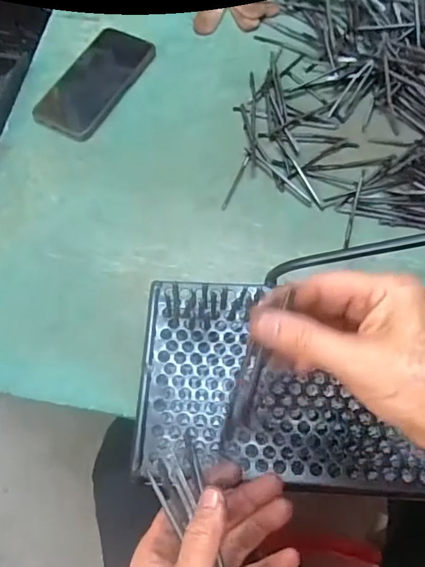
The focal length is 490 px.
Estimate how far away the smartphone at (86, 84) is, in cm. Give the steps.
Edge pixels: (135, 36), (55, 131)
Physical size across the line of sight ≈ 14.8 cm
Size in the image = √((135 - 55)² + (131 - 36)²) = 124 px
Distance = focal length × physical size / size in the image = 490 × 14.8 / 124 = 58.5 cm
